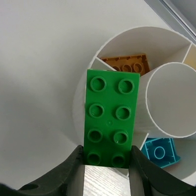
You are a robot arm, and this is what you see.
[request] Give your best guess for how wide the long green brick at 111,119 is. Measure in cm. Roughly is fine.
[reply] The width of the long green brick at 111,119 is 3 cm.
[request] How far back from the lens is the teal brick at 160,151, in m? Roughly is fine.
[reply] Measured from the camera, the teal brick at 160,151 is 0.21 m away.
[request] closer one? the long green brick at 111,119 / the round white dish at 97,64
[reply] Of the long green brick at 111,119 and the round white dish at 97,64, the lower depth value goes to the long green brick.
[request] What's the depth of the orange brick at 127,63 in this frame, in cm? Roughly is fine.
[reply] The distance from the camera to the orange brick at 127,63 is 23 cm.
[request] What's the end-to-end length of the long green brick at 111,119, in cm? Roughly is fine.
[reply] Measured along its longest side, the long green brick at 111,119 is about 6 cm.
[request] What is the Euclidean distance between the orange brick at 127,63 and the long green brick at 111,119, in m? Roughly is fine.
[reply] A string stretched from the orange brick at 127,63 to the long green brick at 111,119 would measure 0.12 m.
